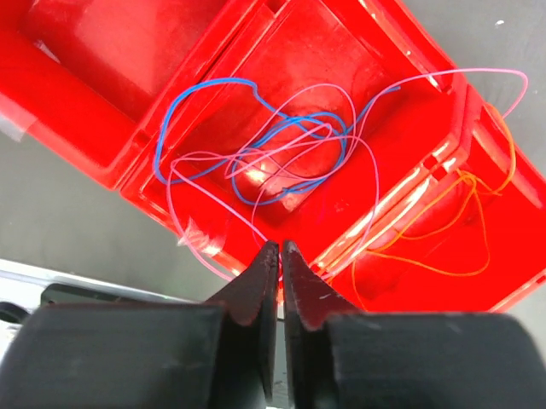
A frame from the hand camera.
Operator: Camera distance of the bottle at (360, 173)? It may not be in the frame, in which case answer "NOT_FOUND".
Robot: NOT_FOUND
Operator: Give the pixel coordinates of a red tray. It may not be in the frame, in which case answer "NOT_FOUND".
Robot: (85, 51)
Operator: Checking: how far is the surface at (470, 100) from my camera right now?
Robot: 19.9cm
